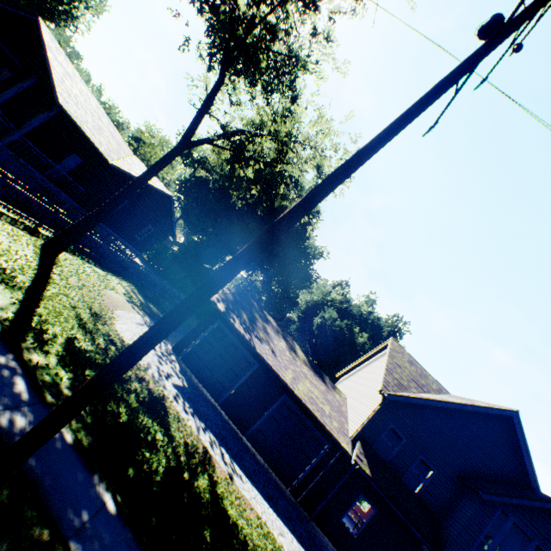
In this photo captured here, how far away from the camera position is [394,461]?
46.6ft

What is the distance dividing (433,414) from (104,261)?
20835 mm

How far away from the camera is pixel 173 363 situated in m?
13.8

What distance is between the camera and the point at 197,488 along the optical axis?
7406 mm

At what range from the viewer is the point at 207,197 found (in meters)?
35.0

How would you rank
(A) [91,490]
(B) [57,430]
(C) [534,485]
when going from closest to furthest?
(B) [57,430] → (A) [91,490] → (C) [534,485]

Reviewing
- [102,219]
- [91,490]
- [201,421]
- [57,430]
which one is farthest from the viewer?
[102,219]

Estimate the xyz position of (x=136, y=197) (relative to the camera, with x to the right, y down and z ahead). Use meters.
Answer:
(-10.95, -6.14, 21.70)

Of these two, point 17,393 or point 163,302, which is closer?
point 17,393

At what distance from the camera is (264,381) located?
1513cm

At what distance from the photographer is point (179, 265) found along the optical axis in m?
41.4

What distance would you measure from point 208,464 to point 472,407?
13782mm

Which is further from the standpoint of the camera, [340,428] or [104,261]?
[104,261]

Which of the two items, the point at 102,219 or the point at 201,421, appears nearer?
the point at 201,421

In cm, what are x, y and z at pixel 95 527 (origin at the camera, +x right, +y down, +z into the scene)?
(-283, 396, 434)

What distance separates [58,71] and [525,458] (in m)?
31.3

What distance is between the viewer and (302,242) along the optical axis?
4666 centimetres

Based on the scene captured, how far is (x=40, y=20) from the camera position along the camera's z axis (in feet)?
47.7

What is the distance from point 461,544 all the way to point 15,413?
17782 mm

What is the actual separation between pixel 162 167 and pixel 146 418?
34.0 ft

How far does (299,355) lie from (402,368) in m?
6.84

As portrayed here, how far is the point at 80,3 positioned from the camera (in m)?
63.6

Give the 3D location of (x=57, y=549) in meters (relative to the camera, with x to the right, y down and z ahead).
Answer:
(-2.91, 3.66, 3.68)
